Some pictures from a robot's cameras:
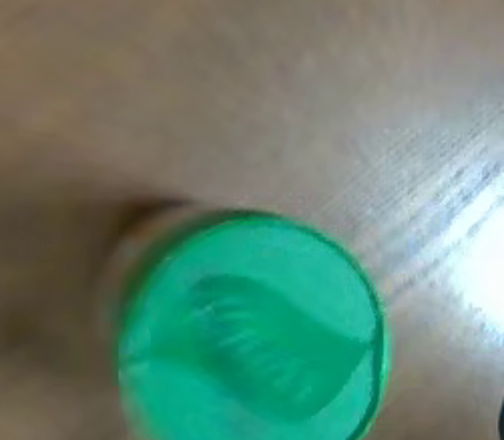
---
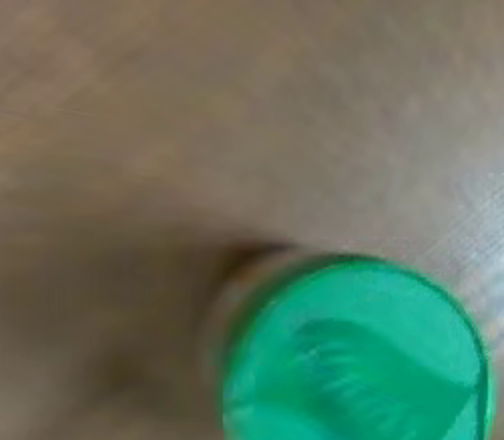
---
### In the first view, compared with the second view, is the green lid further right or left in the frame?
left

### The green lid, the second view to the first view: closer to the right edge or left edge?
left edge

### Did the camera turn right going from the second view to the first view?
yes

